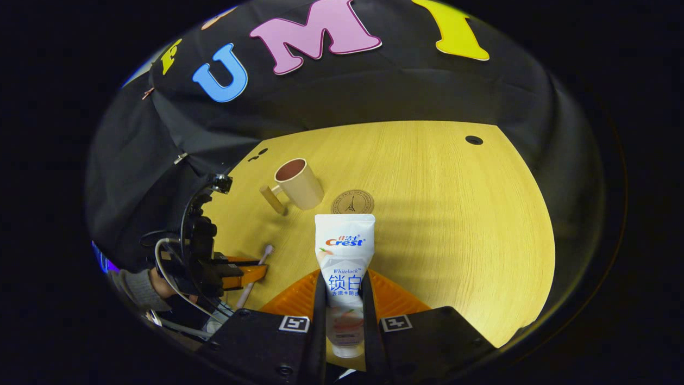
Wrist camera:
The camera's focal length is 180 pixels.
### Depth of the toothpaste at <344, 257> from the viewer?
12.9 cm

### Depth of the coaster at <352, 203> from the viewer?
35.4 cm

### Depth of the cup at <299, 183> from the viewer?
34.0 cm

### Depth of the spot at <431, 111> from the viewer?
45.8 cm

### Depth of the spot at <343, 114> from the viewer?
59.0 cm

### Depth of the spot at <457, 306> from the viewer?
14.4 cm

